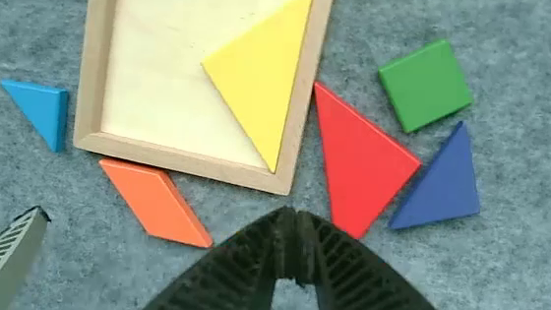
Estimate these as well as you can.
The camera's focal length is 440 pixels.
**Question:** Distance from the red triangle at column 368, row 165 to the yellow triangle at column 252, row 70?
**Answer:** 3.0 in

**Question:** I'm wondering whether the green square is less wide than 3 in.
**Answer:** yes

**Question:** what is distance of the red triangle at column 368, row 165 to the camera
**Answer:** 8.8 in

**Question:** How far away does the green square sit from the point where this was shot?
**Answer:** 8.4 in

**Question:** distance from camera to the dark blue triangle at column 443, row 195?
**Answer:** 8.7 in

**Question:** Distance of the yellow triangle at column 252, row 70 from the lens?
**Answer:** 8.7 in

